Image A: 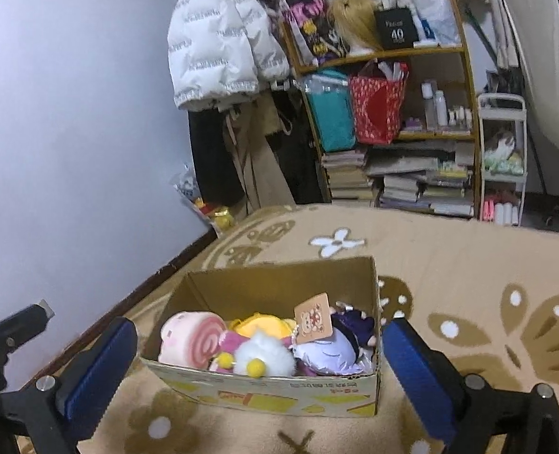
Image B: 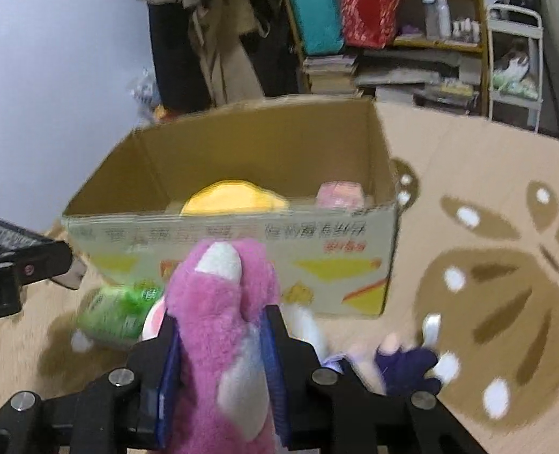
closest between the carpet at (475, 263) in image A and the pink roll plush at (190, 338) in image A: pink roll plush
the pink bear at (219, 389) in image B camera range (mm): 87
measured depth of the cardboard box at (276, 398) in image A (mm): 248
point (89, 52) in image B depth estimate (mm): 981
